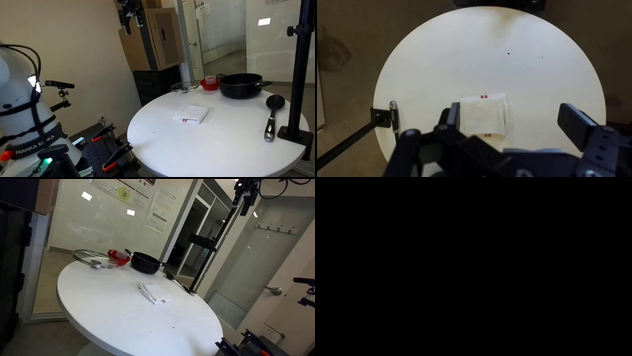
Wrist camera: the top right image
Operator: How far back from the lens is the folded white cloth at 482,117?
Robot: about 69.5 cm
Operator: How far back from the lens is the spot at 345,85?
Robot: about 153.1 cm
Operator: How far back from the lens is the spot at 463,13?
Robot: about 62.6 cm
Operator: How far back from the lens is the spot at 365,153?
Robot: about 167.6 cm
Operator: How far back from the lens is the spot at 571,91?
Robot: about 65.7 cm
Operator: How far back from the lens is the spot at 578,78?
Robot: about 64.4 cm
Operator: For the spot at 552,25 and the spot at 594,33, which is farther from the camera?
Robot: the spot at 594,33
